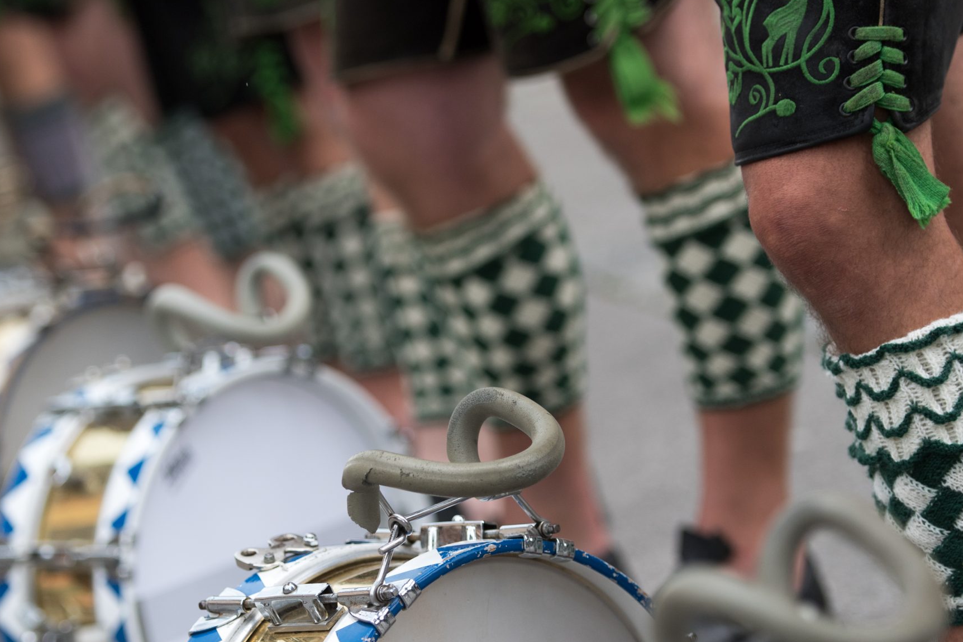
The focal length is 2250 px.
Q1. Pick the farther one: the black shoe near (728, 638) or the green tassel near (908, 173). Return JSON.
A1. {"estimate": "black shoe"}

